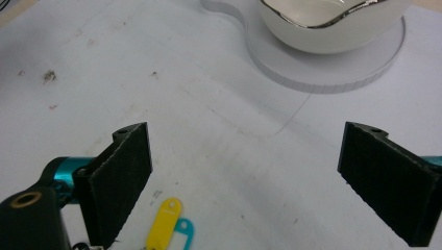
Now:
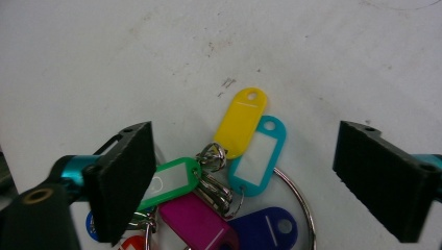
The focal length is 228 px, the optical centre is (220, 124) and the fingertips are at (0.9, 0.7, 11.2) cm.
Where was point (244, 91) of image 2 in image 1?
[167, 200]
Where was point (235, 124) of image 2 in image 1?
[160, 228]
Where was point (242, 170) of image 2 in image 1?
out of view
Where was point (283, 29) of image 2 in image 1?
[191, 151]
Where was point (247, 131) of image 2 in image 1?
[168, 232]
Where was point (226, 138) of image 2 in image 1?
[154, 239]
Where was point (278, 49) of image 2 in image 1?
[189, 166]
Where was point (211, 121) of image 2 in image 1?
[145, 226]
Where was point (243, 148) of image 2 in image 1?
[165, 246]
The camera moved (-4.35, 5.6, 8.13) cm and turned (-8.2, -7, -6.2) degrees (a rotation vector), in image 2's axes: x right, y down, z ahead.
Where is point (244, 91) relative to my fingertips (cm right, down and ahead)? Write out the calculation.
Match in image 1: (167, 200)
Lens distortion: small
Without the rotation = (167, 200) rotated by (8.2, 7, 6.2) degrees = (191, 160)
Shift in y = 160 - 91 = 69 px
Pixels from centre = 160 - 124 = 36 px
Depth = (focal length * move down - pixels from centre * move ahead) / shift = (228 * 5.6 - 36 * 8.13) / 69 = (1276.8 - 292.68) / 69 = 984.12 / 69 = 14.3 cm
Right of the camera = (x - centre x) * depth / focal length = (244 - 220) * 14.3 / 228 = 1.5 cm
Down from the camera = (y - centre y) * depth / focal length = (91 - 124) * 14.3 / 228 = -2.1 cm
Offset = (right, down, depth) - fingertips = (1.5, -2.1, 14.3) - (0.9, 0.7, 11.2) = (0.6, -2.8, 3.1) cm
If I closed now, would that point be between the fingertips? no
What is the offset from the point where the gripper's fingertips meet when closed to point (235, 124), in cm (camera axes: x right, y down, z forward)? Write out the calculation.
Match in image 1: (160, 228)
Lens distortion: small
Without the rotation = (160, 228) rotated by (8.2, 7, 6.2) degrees = (183, 184)
Shift in y = 184 - 124 = 60 px
Pixels from centre = 184 - 124 = 60 px
Depth = (focal length * move down - pixels from centre * move ahead) / shift = (228 * 5.6 - 60 * 8.13) / 60 = (1276.8 - 487.8) / 60 = 789 / 60 = 13.2 cm
Right of the camera = (x - centre x) * depth / focal length = (235 - 220) * 13.2 / 228 = 0.9 cm
Down from the camera = (y - centre y) * depth / focal length = (124 - 124) * 13.2 / 228 = 0.0 cm
Offset = (right, down, depth) - fingertips = (0.9, 0.0, 13.2) - (0.9, 0.7, 11.2) = (0.0, -0.7, 2.0) cm
If I closed now, would that point be between the fingertips? no
